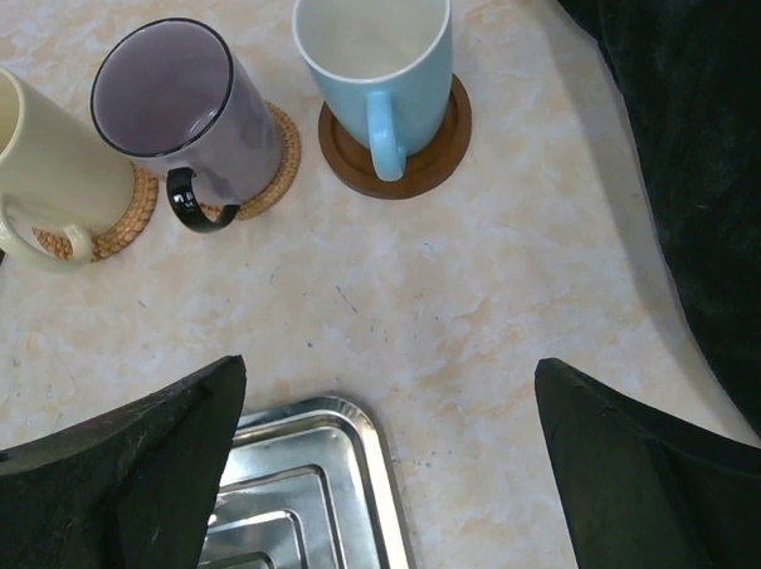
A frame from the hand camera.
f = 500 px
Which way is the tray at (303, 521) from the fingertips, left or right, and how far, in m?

0.058 m to the left

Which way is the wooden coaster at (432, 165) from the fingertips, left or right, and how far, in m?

0.024 m to the right

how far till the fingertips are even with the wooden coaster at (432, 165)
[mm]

204 mm

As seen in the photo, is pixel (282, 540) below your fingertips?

yes

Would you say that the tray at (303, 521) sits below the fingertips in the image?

yes

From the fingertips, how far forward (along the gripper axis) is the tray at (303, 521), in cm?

1.0 cm

